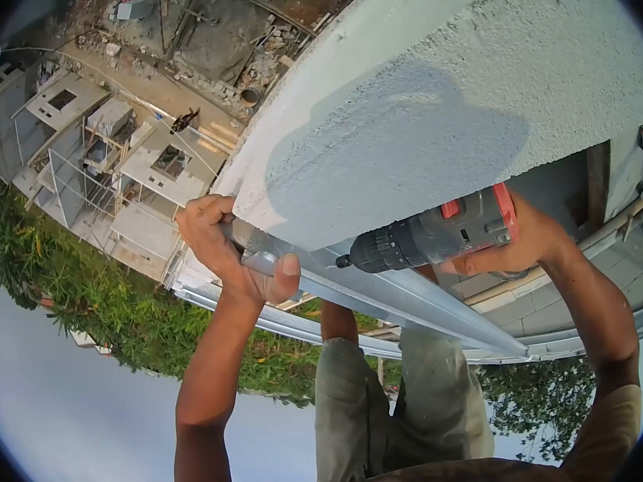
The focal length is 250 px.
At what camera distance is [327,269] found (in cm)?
27.6

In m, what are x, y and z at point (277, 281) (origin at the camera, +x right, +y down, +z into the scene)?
(-0.035, 0.032, 0.196)

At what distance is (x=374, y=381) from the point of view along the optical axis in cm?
50.5

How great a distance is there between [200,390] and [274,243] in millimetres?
206

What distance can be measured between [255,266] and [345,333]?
51.4 centimetres

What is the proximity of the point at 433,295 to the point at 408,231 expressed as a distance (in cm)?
28.0

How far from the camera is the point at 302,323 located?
1123 mm

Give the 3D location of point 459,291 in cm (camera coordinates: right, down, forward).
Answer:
(108.9, 40.3, 170.4)

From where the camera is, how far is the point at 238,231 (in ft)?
0.740

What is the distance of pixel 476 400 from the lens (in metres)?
0.301

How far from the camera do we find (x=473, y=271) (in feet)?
0.551

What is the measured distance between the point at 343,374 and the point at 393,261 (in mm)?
461

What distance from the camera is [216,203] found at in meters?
0.186

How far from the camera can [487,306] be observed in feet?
4.207

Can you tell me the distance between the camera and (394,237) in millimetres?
187

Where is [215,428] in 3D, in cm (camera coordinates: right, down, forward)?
(-14.4, 26.0, 24.3)
